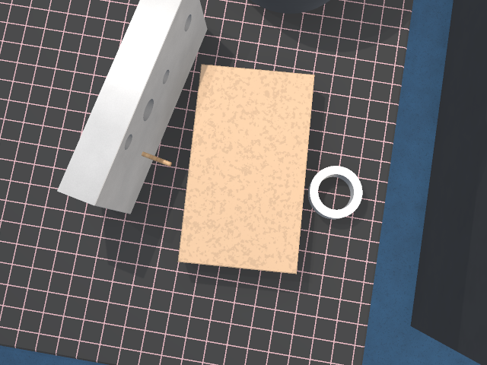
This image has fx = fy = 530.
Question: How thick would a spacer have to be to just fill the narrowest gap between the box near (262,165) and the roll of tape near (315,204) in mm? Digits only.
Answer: 6

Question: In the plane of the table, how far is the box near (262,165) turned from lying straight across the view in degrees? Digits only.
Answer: 84

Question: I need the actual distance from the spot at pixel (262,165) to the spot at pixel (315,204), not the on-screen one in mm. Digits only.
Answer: 60

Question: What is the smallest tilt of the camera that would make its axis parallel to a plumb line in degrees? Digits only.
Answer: 7

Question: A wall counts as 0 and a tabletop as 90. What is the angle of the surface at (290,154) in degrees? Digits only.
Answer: 90

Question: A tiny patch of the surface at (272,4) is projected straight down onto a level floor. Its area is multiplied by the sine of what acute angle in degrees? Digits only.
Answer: 8

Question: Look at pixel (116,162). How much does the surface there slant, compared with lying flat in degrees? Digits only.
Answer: 89

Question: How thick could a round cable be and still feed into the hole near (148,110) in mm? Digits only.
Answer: 19

